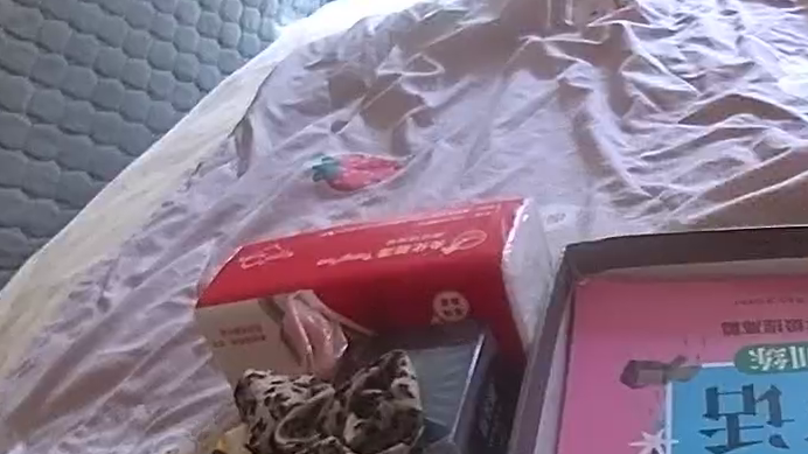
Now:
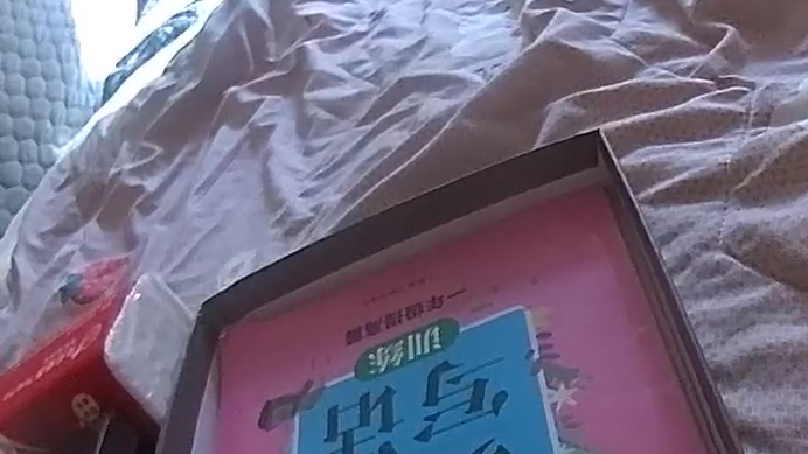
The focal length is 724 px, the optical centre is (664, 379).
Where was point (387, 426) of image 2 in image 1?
[775, 421]
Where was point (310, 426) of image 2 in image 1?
[686, 398]
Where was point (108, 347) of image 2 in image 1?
[505, 258]
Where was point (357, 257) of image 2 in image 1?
[738, 257]
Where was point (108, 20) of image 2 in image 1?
out of view
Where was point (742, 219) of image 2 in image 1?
out of view
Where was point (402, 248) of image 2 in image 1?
[781, 264]
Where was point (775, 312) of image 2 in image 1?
out of view
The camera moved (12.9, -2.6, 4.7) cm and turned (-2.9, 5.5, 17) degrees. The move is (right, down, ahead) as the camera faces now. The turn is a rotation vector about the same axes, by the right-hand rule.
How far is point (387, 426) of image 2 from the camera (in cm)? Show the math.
In image 1: (775, 421)
Lens distortion: too large to triangulate
Estimated depth ≈ 27.1 cm
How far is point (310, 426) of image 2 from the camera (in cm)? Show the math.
In image 1: (686, 398)
Lens distortion: too large to triangulate
Estimated depth ≈ 28.2 cm
